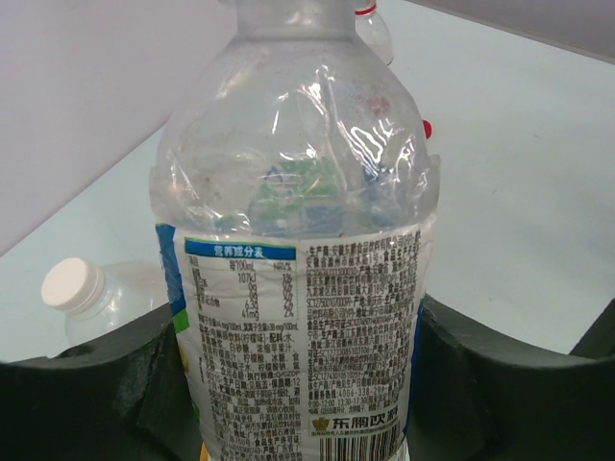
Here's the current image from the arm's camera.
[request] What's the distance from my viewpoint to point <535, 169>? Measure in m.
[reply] It's roughly 0.472 m from the lens.
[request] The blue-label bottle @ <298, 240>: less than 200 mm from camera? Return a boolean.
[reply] true
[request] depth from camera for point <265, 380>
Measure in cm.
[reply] 8.2 cm from the camera.
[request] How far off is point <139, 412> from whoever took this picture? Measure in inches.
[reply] 2.8 in from the camera.
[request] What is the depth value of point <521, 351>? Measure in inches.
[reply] Maybe 2.7 in.
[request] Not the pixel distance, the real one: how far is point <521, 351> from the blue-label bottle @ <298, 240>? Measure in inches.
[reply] I get 1.8 in.
